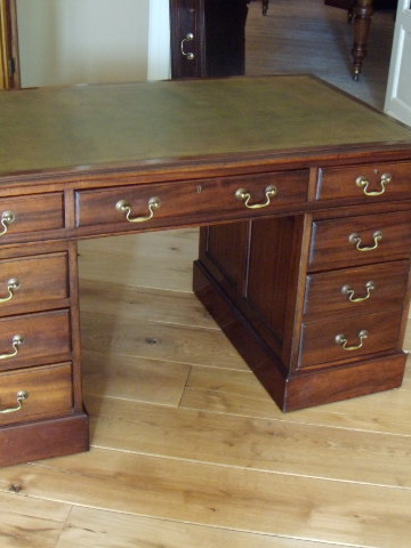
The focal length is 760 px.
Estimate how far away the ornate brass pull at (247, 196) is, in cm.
186.9
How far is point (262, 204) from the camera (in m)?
1.851
